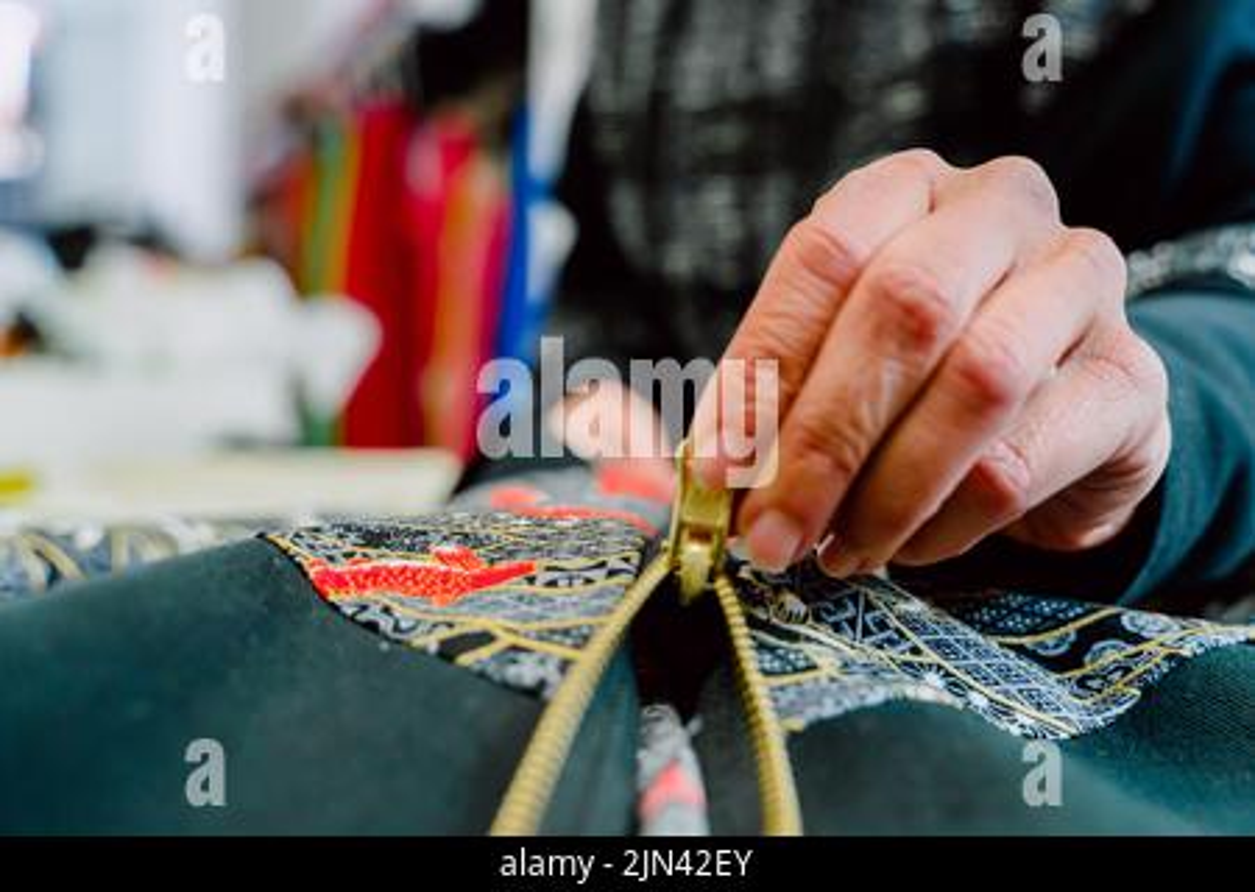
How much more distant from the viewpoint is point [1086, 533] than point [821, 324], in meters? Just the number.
0.081
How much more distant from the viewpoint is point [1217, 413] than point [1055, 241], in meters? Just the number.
0.097
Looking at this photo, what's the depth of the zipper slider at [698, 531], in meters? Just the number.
0.380
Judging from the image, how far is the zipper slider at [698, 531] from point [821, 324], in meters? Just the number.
0.050
